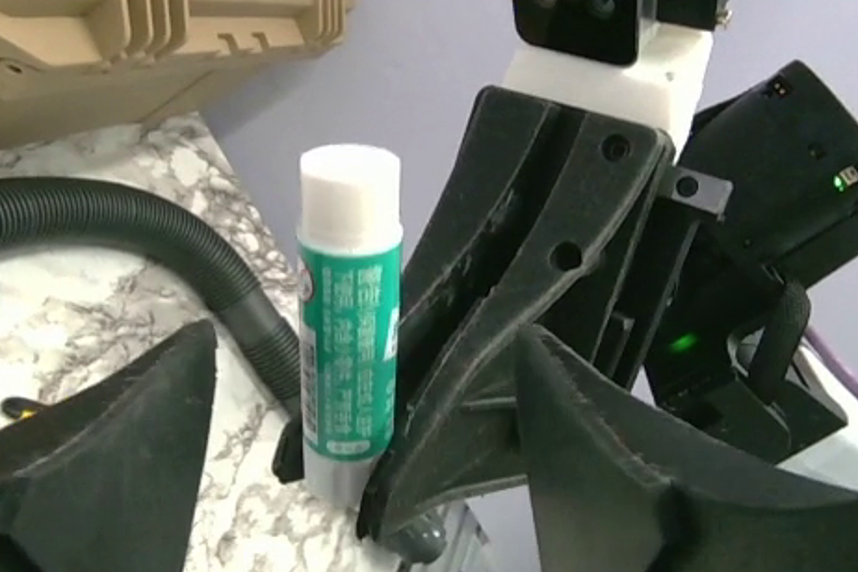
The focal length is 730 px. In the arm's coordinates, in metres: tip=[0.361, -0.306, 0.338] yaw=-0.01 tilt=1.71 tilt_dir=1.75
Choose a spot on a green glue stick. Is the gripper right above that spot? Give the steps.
Green glue stick: pixel (348, 234)
Going straight down, the gripper lands at: (365, 340)
Error right in the image ~ -0.025 m
Error up in the image ~ -0.005 m (measured parallel to the ground, though from here the point appears above the landing spot)
Image right, in the arm's axes = (cos(yaw), sin(yaw)) = (cos(-0.01), sin(-0.01)) = (1.000, -0.010)
Image up, in the arm's axes = (-sin(yaw), cos(yaw)) = (0.010, 1.000)
Move = error right * image right + error up * image up = -0.025 * (1.000, -0.010) + (-0.005) * (0.010, 1.000) = (-0.025, -0.005) m
New position = tip + move = (0.361, -0.306) + (-0.025, -0.005) = (0.336, -0.311) m
Length of the move = sqrt((-0.025)**2 + (-0.005)**2) = 0.025 m
Lined up (within 0.02 m)? 0.025 >= 0.02, so no
